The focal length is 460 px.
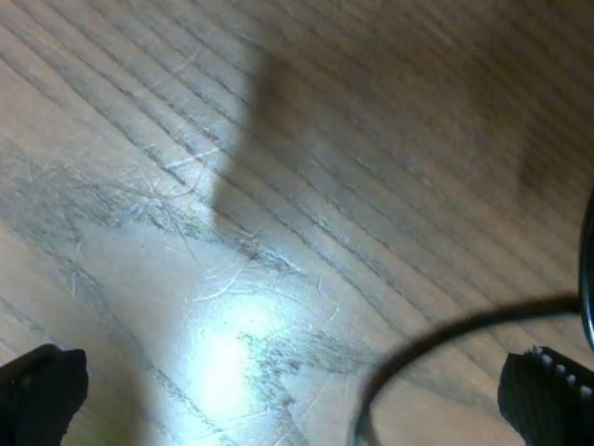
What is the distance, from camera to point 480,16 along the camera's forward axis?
0.380 ft

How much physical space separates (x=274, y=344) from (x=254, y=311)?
0.54 inches

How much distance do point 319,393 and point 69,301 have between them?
92 mm

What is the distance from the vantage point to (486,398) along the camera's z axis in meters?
0.154

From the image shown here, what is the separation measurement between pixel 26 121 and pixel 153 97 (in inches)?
1.64

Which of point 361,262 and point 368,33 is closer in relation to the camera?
point 368,33

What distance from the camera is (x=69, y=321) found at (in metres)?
0.162

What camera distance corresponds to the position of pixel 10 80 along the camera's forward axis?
135mm

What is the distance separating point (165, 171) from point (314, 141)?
46 millimetres

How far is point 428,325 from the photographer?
0.147 m

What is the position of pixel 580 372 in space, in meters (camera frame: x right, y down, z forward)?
(0.049, 0.026, 0.080)

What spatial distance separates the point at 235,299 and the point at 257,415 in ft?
0.153

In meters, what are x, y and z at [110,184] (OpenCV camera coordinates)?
(-0.058, -0.012, 0.142)

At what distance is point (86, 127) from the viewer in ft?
0.449

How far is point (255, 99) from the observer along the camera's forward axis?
0.129 metres

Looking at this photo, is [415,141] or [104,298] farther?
[104,298]

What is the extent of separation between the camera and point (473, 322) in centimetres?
14.5

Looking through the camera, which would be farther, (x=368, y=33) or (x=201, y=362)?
(x=201, y=362)

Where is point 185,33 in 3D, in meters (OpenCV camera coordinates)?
(-0.030, -0.052, 0.125)

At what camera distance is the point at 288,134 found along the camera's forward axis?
0.131m

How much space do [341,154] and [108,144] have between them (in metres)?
0.070
